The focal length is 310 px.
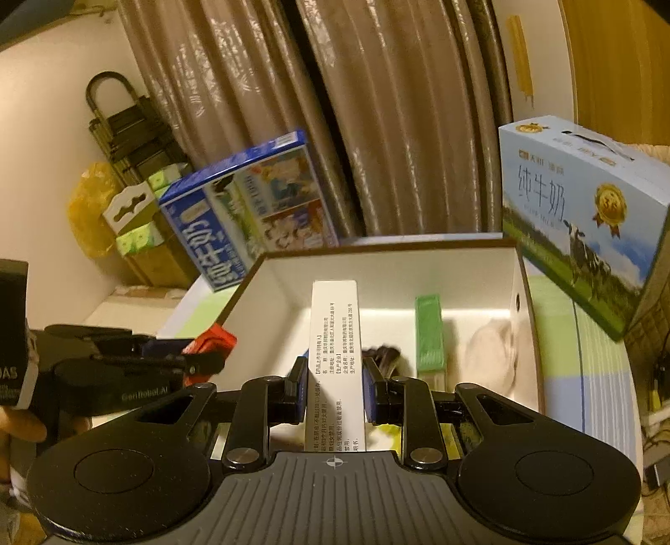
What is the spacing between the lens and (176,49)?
1164 mm

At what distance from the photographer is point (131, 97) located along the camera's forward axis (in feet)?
4.592

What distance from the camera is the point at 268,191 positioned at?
501 millimetres

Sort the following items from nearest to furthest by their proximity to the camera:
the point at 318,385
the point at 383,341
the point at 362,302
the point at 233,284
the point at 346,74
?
the point at 318,385, the point at 383,341, the point at 362,302, the point at 233,284, the point at 346,74

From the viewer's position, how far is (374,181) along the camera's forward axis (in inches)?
56.73

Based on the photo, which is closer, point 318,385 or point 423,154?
point 318,385

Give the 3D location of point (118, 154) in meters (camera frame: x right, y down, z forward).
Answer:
(-1.235, -0.775, 1.351)

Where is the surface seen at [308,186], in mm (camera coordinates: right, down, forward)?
(-44, -174, 508)

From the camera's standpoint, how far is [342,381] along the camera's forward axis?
12.5cm

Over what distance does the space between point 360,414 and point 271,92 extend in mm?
1571

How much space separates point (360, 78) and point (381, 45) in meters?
0.196

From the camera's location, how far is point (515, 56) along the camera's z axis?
526mm

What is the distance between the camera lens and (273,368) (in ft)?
1.434

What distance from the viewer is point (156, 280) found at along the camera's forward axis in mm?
1287

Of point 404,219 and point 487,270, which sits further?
point 404,219

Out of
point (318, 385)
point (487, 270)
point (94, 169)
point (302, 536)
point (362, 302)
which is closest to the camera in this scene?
point (302, 536)

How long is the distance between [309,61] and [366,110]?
351 mm

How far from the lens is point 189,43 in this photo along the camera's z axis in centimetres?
112.3

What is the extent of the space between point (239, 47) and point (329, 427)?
5.366 feet

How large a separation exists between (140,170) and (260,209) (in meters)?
1.524

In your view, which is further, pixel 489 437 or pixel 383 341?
pixel 383 341

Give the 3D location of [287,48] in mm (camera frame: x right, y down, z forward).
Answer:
(-208, -1042, 1046)

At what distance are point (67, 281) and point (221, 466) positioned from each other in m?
1.869
